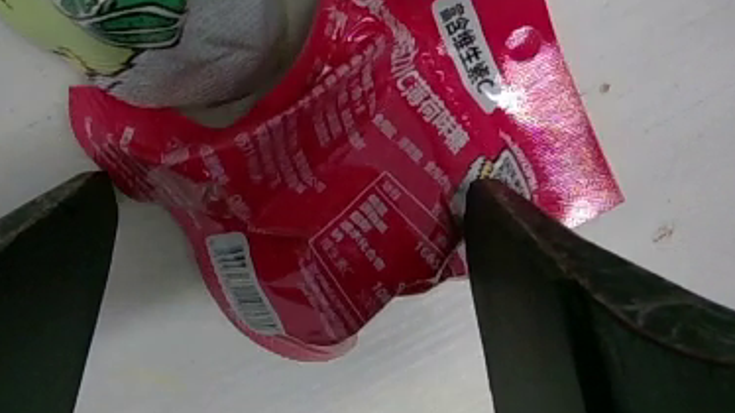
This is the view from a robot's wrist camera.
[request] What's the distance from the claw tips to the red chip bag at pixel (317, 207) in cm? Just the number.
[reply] 1.5
